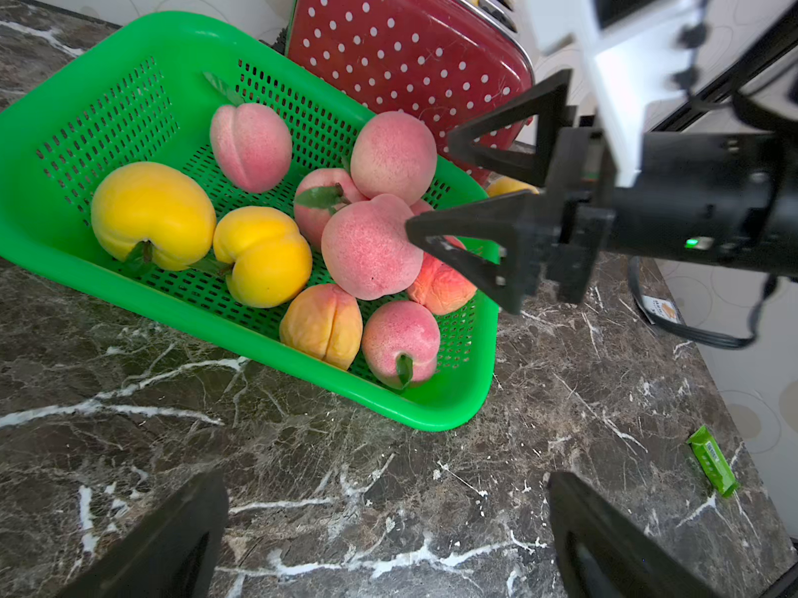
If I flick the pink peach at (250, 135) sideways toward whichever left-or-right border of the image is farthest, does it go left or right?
right
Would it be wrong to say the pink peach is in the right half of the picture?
yes
